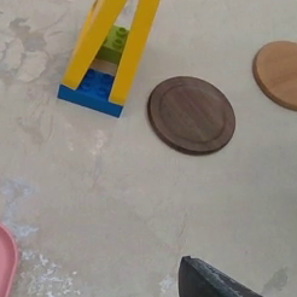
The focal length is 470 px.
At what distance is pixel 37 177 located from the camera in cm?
41.1

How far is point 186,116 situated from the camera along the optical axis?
484 mm

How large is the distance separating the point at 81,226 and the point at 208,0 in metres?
0.33

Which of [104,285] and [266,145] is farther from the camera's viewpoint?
[266,145]

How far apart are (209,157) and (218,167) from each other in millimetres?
13

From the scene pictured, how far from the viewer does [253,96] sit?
52.9 cm

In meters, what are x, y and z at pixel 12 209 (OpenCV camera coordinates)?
(-0.116, 0.052, 0.390)

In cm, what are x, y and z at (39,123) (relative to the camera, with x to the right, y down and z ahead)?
(-10.3, -2.4, 43.9)

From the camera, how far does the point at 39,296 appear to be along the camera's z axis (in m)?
0.36

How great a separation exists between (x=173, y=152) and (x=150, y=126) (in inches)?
1.37

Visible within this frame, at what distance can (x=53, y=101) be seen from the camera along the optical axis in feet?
1.49

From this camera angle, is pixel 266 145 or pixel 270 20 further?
pixel 270 20

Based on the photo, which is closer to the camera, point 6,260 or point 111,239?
point 6,260

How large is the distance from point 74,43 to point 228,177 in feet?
0.69

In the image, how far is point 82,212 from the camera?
408mm

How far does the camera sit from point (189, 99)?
1.623ft

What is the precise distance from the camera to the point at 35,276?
367mm
